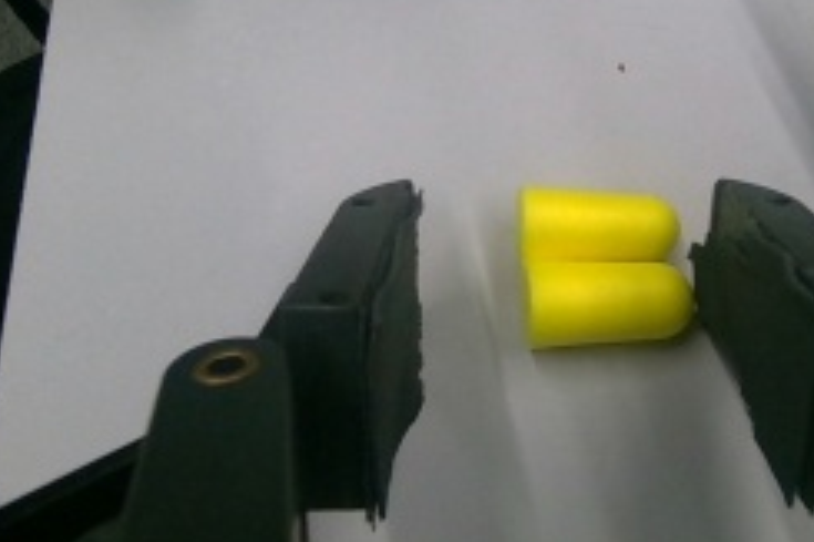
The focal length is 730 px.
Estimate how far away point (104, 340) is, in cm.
10.8
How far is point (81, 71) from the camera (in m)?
0.13
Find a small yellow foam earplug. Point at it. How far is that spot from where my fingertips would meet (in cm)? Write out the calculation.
Where the fingertips would meet: pixel (557, 232), depth ~ 11.2 cm
Small yellow foam earplug: pixel (583, 227), depth ~ 10.4 cm
Ahead = object depth - fingertip depth = 10.4 - 11.2 = -0.8 cm
Right of the fingertips ~ 0.3 cm
Down from the fingertips ~ -0.1 cm
Straight-line distance = sqrt(ahead**2 + right**2 + down**2) = sqrt((-0.8)**2 + 0.3**2 + (-0.1)**2) = 0.9 cm
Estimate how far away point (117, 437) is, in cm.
10.0
